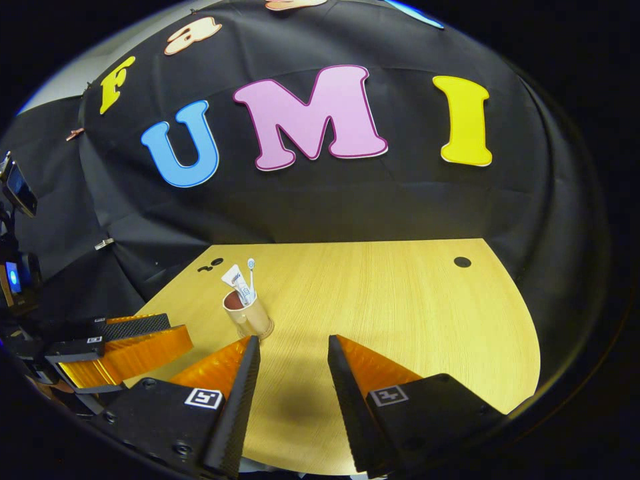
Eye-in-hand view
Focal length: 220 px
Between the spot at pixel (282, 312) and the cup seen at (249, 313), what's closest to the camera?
The cup seen at (249, 313)

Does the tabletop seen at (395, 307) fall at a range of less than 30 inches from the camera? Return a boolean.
True

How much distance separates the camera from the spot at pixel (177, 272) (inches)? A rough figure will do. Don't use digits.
Thirty-six inches

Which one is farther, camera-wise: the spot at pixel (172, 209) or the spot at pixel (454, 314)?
The spot at pixel (172, 209)

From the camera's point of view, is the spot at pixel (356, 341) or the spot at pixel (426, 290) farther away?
The spot at pixel (426, 290)

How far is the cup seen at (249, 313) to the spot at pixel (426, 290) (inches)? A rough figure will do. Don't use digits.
Fifteen inches

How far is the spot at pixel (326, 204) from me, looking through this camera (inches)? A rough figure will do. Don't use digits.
Twenty-four inches

